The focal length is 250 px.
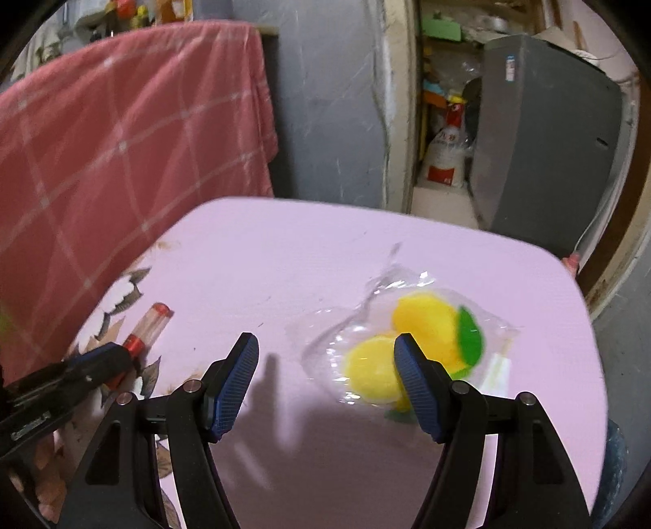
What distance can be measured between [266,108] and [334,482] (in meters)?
0.498

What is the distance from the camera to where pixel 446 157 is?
1.110 meters

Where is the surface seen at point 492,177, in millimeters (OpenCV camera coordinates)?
(665, -369, 767)

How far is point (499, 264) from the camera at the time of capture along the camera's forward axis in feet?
0.555

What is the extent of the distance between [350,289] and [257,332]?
0.222 feet

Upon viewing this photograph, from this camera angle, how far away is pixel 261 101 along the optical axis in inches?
13.96

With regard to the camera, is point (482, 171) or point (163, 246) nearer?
point (163, 246)

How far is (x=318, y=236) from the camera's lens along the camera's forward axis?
21.4 cm

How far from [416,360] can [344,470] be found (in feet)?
0.211

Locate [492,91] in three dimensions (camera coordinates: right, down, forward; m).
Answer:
(0.672, -0.716, 0.624)

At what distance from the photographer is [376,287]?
16.8 centimetres

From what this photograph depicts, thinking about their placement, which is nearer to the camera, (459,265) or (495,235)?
(459,265)

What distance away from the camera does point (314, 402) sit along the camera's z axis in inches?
4.61

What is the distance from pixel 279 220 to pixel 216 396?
192mm

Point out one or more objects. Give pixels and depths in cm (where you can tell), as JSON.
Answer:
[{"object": "white sack", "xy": [446, 159], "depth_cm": 111.6}, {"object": "tube", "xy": [149, 326], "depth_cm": 15.6}, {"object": "pink floral tablecloth", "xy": [285, 252], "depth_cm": 20.2}, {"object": "grey appliance", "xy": [549, 143]}, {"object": "red checked cloth", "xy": [122, 143]}]

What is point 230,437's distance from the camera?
0.341 ft

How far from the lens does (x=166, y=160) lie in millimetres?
232
